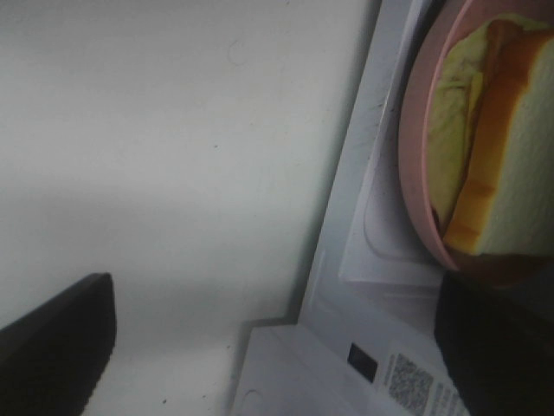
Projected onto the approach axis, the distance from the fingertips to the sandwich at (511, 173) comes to 14.2 centimeters.
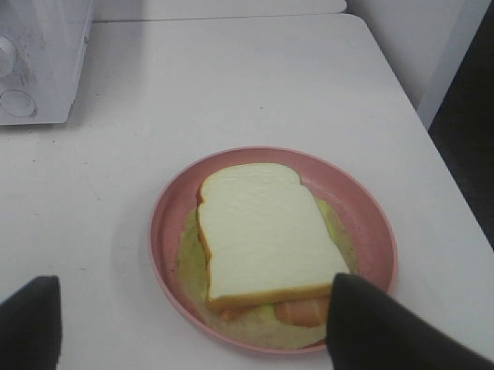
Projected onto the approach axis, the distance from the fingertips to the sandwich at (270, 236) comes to 23.2 centimeters.
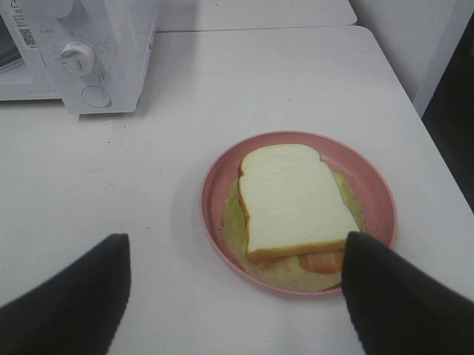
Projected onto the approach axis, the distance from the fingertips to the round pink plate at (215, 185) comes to 29.6 centimeters.
